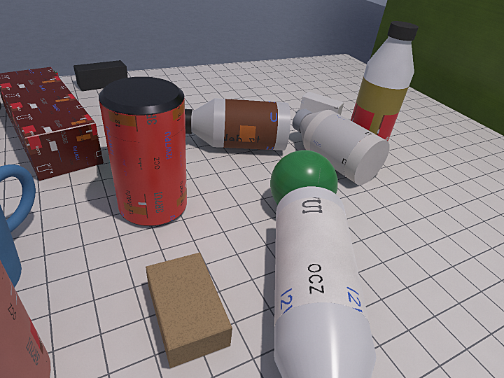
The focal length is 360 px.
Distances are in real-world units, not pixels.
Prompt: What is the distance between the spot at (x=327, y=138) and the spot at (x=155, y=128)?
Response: 21.5 cm.

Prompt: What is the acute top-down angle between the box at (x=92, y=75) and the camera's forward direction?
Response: 52°.

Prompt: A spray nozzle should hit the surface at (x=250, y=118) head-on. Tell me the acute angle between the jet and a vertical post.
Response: 48°.

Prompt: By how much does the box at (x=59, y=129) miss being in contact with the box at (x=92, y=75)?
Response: 4.5 cm.

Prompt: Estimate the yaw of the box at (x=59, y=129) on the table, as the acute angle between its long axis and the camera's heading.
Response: 41°.

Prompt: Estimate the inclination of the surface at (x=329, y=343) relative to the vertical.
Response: 64°.

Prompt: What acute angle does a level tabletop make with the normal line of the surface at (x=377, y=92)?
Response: 0°.

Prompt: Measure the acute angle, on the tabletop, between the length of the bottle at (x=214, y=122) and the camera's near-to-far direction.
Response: 82°.

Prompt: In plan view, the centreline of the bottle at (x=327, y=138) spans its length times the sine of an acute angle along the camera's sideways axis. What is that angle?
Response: 42°.

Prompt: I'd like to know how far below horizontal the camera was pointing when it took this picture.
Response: 38°.

